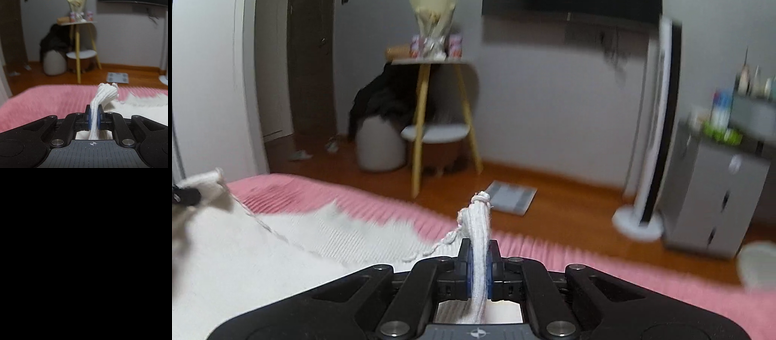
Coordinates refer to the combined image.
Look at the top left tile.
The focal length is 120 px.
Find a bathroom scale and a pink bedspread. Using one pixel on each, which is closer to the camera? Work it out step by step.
Bathroom scale: pixel (118, 77), depth ≈ 147.2 cm
Pink bedspread: pixel (31, 109), depth ≈ 29.7 cm
Compare the depths: 29.7 < 147.2
Closer: pink bedspread
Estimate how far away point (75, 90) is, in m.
0.38
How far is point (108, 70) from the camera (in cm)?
167.4
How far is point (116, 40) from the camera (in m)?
1.55
